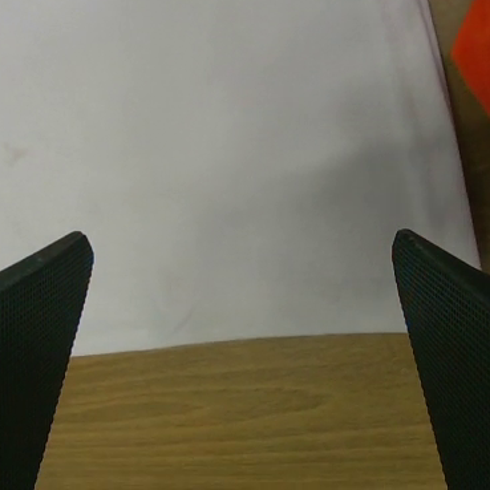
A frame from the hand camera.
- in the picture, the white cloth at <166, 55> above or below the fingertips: above
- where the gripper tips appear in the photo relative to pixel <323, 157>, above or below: below
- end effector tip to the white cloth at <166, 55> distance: 0.104 m
